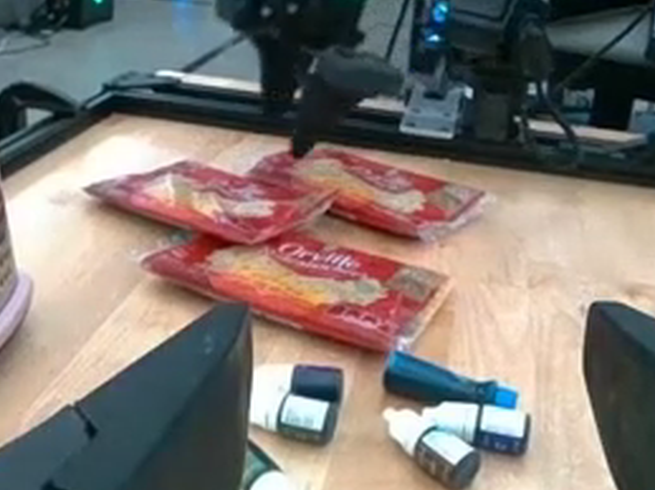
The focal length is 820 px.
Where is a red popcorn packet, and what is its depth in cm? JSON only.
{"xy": [403, 203], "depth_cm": 61.4}
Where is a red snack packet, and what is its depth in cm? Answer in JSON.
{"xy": [324, 289], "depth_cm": 47.1}
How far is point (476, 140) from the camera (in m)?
0.765
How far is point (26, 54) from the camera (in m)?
4.139
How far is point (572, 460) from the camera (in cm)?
37.5
